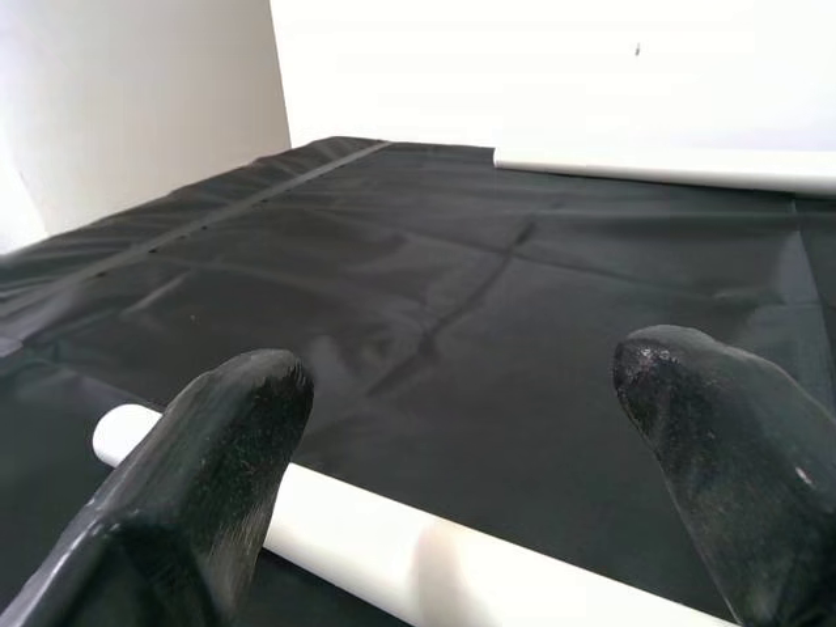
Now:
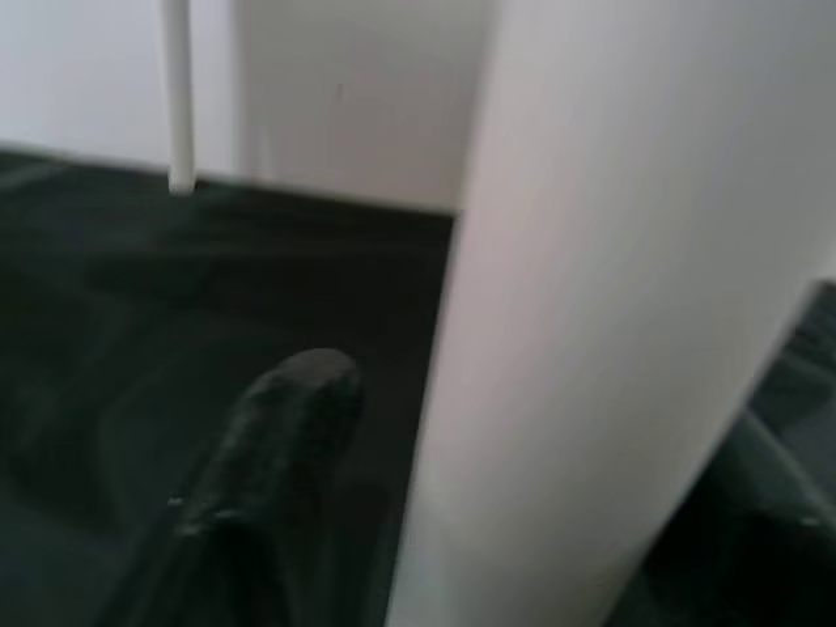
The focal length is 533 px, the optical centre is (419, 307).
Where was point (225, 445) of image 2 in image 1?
on the gripper
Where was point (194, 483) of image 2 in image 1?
on the gripper
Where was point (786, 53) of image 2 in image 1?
out of view
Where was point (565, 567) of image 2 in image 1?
out of view
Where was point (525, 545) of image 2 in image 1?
out of view
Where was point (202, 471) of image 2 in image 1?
on the gripper
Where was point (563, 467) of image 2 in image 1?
out of view
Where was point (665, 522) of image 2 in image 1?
out of view
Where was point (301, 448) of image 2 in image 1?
on the gripper
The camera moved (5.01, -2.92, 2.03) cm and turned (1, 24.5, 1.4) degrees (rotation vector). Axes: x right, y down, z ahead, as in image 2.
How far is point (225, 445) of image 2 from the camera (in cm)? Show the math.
Same point in image 1: it moves with the camera, so can't triangulate
Depth by eye ~ 6.5 cm
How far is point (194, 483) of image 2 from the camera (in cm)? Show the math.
Same point in image 1: it moves with the camera, so can't triangulate
Depth by eye ~ 6.0 cm
